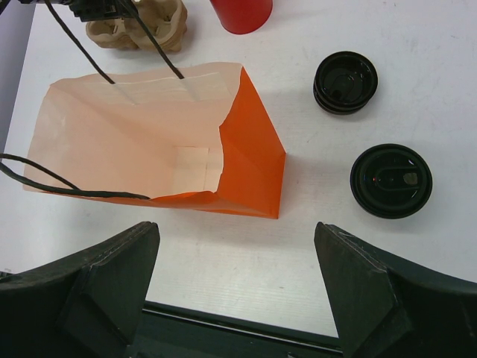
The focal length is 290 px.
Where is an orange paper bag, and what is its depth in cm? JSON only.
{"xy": [191, 142], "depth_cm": 48.8}
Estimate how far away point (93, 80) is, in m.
0.288
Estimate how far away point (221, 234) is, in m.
0.491
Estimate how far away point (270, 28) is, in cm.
53.6
